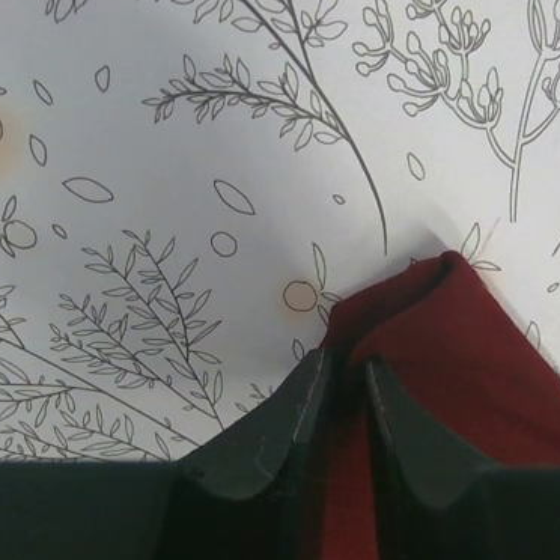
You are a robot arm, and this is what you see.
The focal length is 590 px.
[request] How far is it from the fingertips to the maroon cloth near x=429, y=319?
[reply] The maroon cloth near x=429, y=319 is 2.4 cm away.
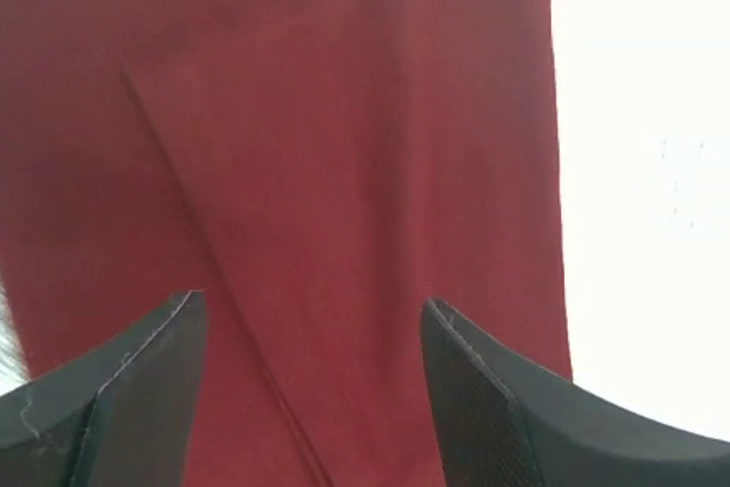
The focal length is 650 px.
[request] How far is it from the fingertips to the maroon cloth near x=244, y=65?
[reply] The maroon cloth near x=244, y=65 is 11.1 cm away.
